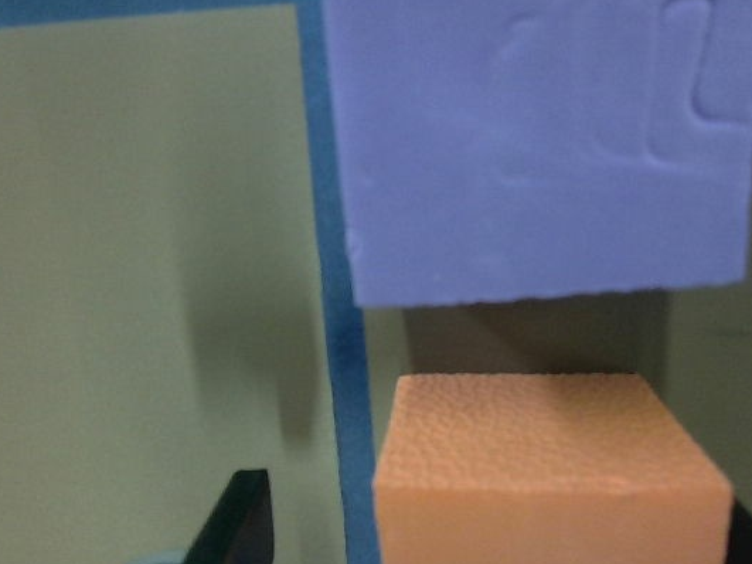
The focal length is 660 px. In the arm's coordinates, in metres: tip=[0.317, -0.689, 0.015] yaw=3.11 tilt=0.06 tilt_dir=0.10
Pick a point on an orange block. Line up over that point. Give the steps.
Orange block: at (554, 515)
Spot straight below the gripper: (469, 481)
Error right in the image ≈ 0.014 m
Error up in the image ≈ 0.016 m, after correcting for the viewing angle (in raw pixels, the point is below the landing spot)
Image right, in the arm's axes = (cos(yaw), sin(yaw)) = (cos(3.11), sin(3.11)) = (-1.000, 0.032)
Image up, in the arm's axes = (-sin(yaw), cos(yaw)) = (-0.032, -1.000)
Move = error right · image right + error up · image up = 0.014 · (-1.000, 0.032) + 0.016 · (-0.032, -1.000) = (-0.015, -0.016) m
Goal = tip + move = (0.317, -0.689) + (-0.015, -0.016) = (0.302, -0.705) m
Distance to move = √((-0.015)² + (-0.016)²) = 0.022 m
Lined up before moving (within 0.02 m)? 0.022 ≥ 0.02, so no
